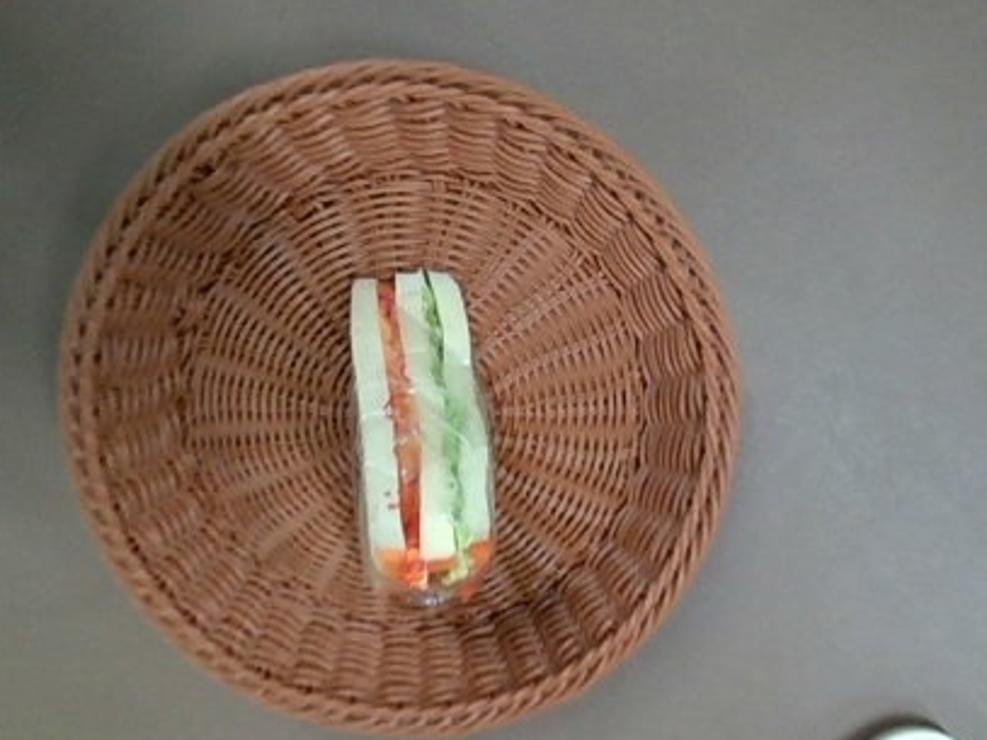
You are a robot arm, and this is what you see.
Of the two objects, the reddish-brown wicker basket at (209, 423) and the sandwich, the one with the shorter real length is the sandwich.
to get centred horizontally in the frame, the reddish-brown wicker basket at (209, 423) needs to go right.
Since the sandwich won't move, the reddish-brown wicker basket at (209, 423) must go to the right in the image to meet it.
